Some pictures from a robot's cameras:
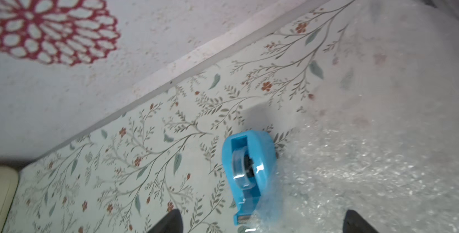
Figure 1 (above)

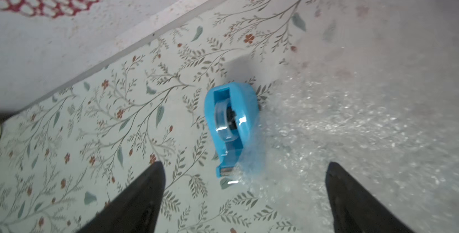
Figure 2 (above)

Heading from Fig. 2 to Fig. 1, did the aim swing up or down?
up
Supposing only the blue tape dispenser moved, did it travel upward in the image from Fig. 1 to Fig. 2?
yes
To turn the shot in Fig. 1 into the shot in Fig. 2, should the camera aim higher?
no
